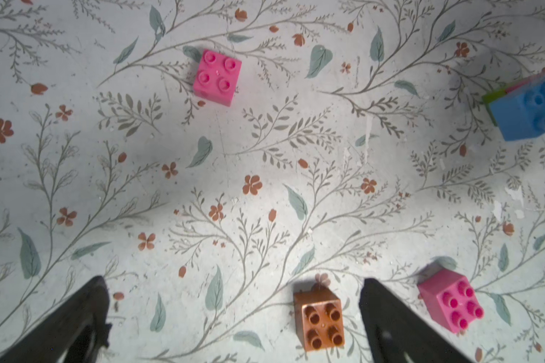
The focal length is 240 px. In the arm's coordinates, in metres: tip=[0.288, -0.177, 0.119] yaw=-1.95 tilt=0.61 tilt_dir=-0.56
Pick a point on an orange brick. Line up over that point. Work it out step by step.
Orange brick: pixel (319, 319)
Spot straight below the gripper: (225, 238)
Offset right in the image ≈ 0.067 m
Offset up in the image ≈ -0.052 m
Image right, in the arm's axes = (cos(yaw), sin(yaw)) = (cos(-1.95), sin(-1.95)) = (-0.370, -0.929)
Image up, in the arm's axes = (-sin(yaw), cos(yaw)) = (0.929, -0.370)
Move = offset right · image right + offset up · image up = 0.067 · (-0.370, -0.929) + (-0.052) · (0.929, -0.370) = (-0.073, -0.043) m
Goal = tip + move = (0.288, -0.177) + (-0.073, -0.043) = (0.215, -0.220) m
Length of the move = √((-0.073)² + (-0.043)²) = 0.085 m
Lined up to begin with (within 0.02 m)? 0.085 ≥ 0.02, so no
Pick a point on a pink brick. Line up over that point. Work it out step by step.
Pink brick: pixel (450, 306)
Spot straight below the gripper: (225, 238)
Offset right in the image ≈ 0.176 m
Offset up in the image ≈ -0.050 m
Image right, in the arm's axes = (cos(yaw), sin(yaw)) = (cos(-1.95), sin(-1.95)) = (-0.370, -0.929)
Image up, in the arm's axes = (-sin(yaw), cos(yaw)) = (0.929, -0.370)
Move = offset right · image right + offset up · image up = 0.176 · (-0.370, -0.929) + (-0.050) · (0.929, -0.370) = (-0.112, -0.145) m
Goal = tip + move = (0.288, -0.177) + (-0.112, -0.145) = (0.176, -0.322) m
Length of the move = √((-0.112)² + (-0.145)²) = 0.183 m
Lined up to begin with (within 0.02 m)? 0.183 ≥ 0.02, so no
